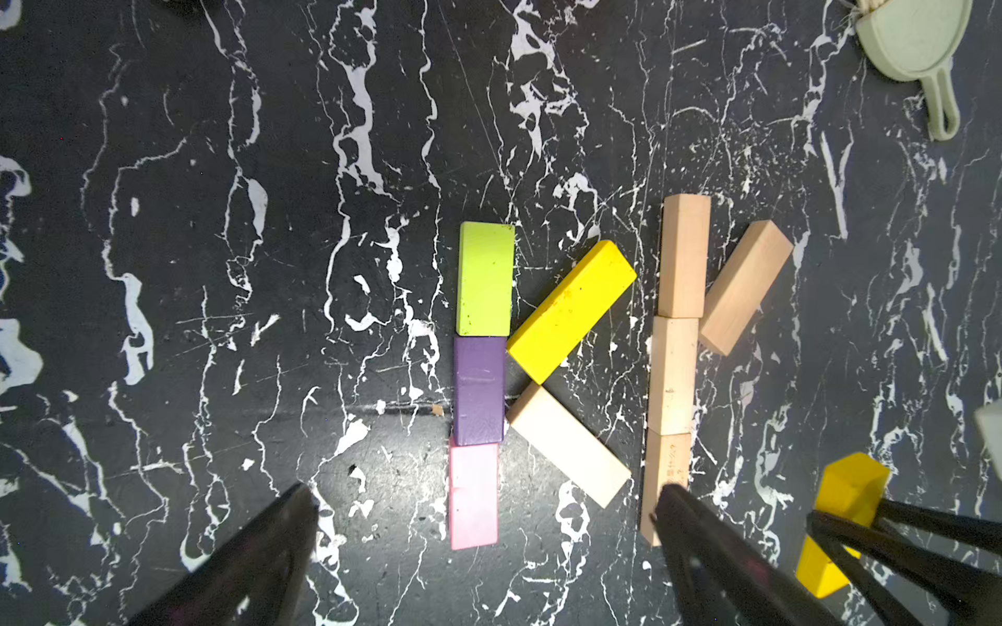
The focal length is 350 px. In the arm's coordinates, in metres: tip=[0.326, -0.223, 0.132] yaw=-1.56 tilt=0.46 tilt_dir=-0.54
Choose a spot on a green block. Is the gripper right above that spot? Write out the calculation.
Green block: at (485, 240)
Going straight down, the gripper lands at: (439, 379)
Gap right in the image ≈ 0.025 m
Gap up in the image ≈ 0.078 m
Image right, in the arm's axes = (cos(yaw), sin(yaw)) = (cos(-1.56), sin(-1.56)) = (0.011, -1.000)
Image up, in the arm's axes = (-sin(yaw), cos(yaw)) = (1.000, 0.011)
Move = gap right × image right + gap up × image up = 0.025 × (0.011, -1.000) + 0.078 × (1.000, 0.011) = (0.078, -0.024) m
New position = tip + move = (0.326, -0.223) + (0.078, -0.024) = (0.404, -0.247) m
Distance to move = √(0.078² + (-0.024)²) = 0.082 m
Lined up (within 0.02 m)? 0.082 ≥ 0.02, so no
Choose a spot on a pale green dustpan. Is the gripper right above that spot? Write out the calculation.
Pale green dustpan: at (903, 46)
Going straight down, the gripper lands at: (439, 379)
Gap right in the image ≈ 0.345 m
Gap up in the image ≈ 0.219 m
Image right, in the arm's axes = (cos(yaw), sin(yaw)) = (cos(-1.56), sin(-1.56)) = (0.011, -1.000)
Image up, in the arm's axes = (-sin(yaw), cos(yaw)) = (1.000, 0.011)
Move = gap right × image right + gap up × image up = 0.345 × (0.011, -1.000) + 0.219 × (1.000, 0.011) = (0.223, -0.343) m
New position = tip + move = (0.326, -0.223) + (0.223, -0.343) = (0.549, -0.566) m
Distance to move = √(0.223² + (-0.343)²) = 0.409 m
Lined up (within 0.02 m)? 0.409 ≥ 0.02, so no
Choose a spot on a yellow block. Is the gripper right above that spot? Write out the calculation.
Yellow block: at (555, 329)
Going straight down, the gripper lands at: (439, 379)
Gap right in the image ≈ 0.067 m
Gap up in the image ≈ 0.028 m
Image right, in the arm's axes = (cos(yaw), sin(yaw)) = (cos(-1.56), sin(-1.56)) = (0.011, -1.000)
Image up, in the arm's axes = (-sin(yaw), cos(yaw)) = (1.000, 0.011)
Move = gap right × image right + gap up × image up = 0.067 × (0.011, -1.000) + 0.028 × (1.000, 0.011) = (0.029, -0.067) m
New position = tip + move = (0.326, -0.223) + (0.029, -0.067) = (0.355, -0.290) m
Distance to move = √(0.029² + (-0.067)²) = 0.073 m
Lined up (within 0.02 m)? 0.073 ≥ 0.02, so no
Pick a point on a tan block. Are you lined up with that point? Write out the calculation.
Tan block: at (749, 272)
Going straight down, the gripper lands at: (439, 379)
Gap right in the image ≈ 0.213 m
Gap up in the image ≈ 0.061 m
Image right, in the arm's axes = (cos(yaw), sin(yaw)) = (cos(-1.56), sin(-1.56)) = (0.011, -1.000)
Image up, in the arm's axes = (-sin(yaw), cos(yaw)) = (1.000, 0.011)
Move = gap right × image right + gap up × image up = 0.213 × (0.011, -1.000) + 0.061 × (1.000, 0.011) = (0.063, -0.212) m
New position = tip + move = (0.326, -0.223) + (0.063, -0.212) = (0.389, -0.435) m
Distance to move = √(0.063² + (-0.212)²) = 0.221 m
Lined up (within 0.02 m)? 0.221 ≥ 0.02, so no
